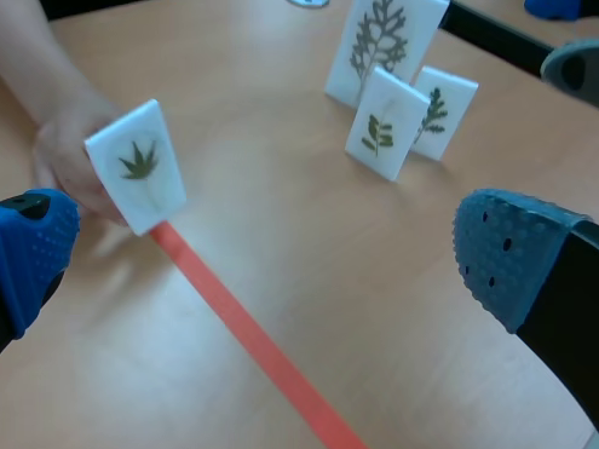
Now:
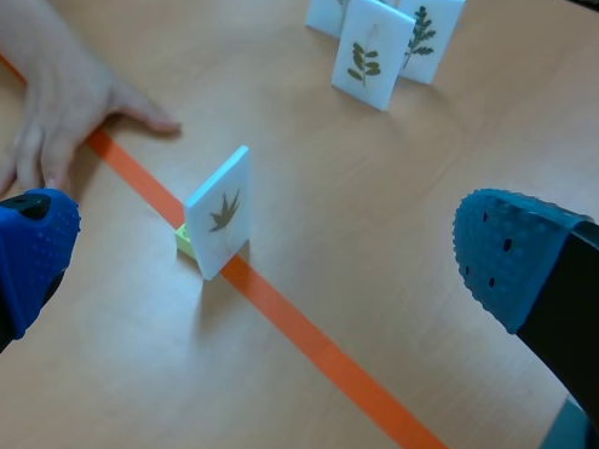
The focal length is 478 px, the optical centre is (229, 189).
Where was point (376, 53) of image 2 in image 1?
[391, 127]
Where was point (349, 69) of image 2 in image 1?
[363, 139]
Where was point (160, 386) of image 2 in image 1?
[152, 430]
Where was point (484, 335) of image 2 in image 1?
[479, 414]
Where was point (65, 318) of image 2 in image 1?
[66, 351]
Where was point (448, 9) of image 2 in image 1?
[461, 93]
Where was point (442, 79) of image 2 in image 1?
[451, 157]
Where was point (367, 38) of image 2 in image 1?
[383, 111]
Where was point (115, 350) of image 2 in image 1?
[112, 388]
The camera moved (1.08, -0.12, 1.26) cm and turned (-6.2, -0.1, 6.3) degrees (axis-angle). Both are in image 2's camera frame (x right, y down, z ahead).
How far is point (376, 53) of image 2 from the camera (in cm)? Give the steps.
Match in image 1: (391, 127)
Lens distortion: small
Corrected for the turn = (391, 127) rotated by (6.2, 0.1, -6.3) degrees = (385, 55)
Shift in x = 385 - 376 = 9 px, too small to triangulate
Depth ≈ 43.0 cm
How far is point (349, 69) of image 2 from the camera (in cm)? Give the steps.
Match in image 1: (363, 139)
Lens distortion: small
Corrected for the turn = (363, 139) rotated by (6.2, 0.1, -6.3) degrees = (357, 71)
Shift in x = 357 - 349 = 8 px, too small to triangulate
Depth ≈ 46.0 cm
